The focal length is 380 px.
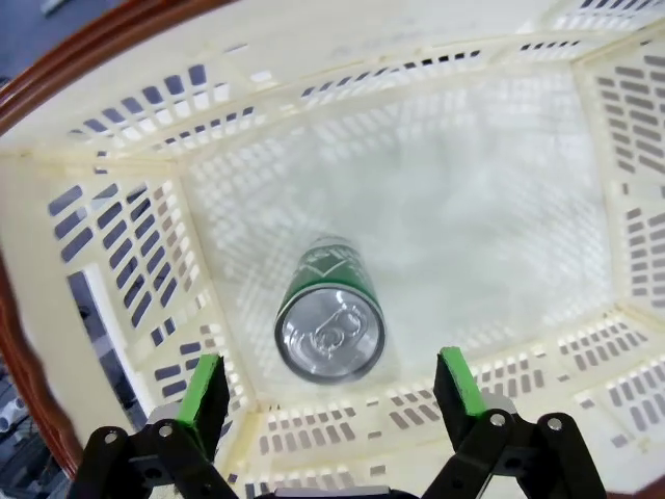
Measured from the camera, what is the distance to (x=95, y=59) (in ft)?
0.276

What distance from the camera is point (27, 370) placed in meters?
0.105

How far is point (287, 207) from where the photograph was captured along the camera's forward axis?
29.0 centimetres

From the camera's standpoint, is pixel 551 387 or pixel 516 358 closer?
pixel 551 387

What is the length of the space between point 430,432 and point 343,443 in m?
0.063

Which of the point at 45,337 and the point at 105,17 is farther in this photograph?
the point at 45,337

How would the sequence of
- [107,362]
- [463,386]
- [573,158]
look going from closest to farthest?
[463,386] < [107,362] < [573,158]

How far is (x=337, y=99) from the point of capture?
0.854ft

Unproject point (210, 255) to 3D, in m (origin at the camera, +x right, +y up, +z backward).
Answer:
(-0.099, 0.001, -0.300)

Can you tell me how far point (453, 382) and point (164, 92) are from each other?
6.30 inches

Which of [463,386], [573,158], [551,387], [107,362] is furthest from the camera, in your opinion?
[573,158]

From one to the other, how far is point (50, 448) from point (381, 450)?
19.7 cm

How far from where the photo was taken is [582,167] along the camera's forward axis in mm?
266

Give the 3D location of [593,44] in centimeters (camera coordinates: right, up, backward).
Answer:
(19.2, 15.4, -19.4)

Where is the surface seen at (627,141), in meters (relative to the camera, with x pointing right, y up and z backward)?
(0.233, 0.090, -0.220)

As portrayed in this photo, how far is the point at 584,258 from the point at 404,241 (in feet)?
0.549

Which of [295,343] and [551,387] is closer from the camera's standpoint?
[295,343]

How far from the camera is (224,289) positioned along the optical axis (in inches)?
12.00

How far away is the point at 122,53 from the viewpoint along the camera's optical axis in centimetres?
8.9

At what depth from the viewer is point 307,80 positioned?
0.191 m

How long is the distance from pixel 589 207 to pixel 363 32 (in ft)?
0.838

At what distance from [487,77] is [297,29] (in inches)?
7.94

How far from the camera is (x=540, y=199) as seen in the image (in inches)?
10.81
